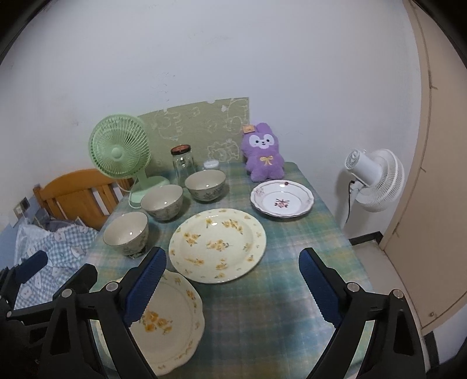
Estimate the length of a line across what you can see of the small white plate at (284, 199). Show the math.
Real span ≈ 17.5 cm
Edge pixels: (250, 198), (314, 198)
Span in the image = 314 − 250 = 64 px
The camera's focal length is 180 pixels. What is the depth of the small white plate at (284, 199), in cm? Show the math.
Distance from the camera = focal length × real span / span in the image = 180 × 17.5 / 64 = 49.2 cm
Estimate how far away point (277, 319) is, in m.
0.242
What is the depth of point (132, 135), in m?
0.426
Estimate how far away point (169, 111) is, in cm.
60.1
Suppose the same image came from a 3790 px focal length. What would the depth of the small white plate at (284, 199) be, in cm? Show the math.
Distance from the camera = focal length × real span / span in the image = 3790 × 17.5 / 64 = 1036.3 cm
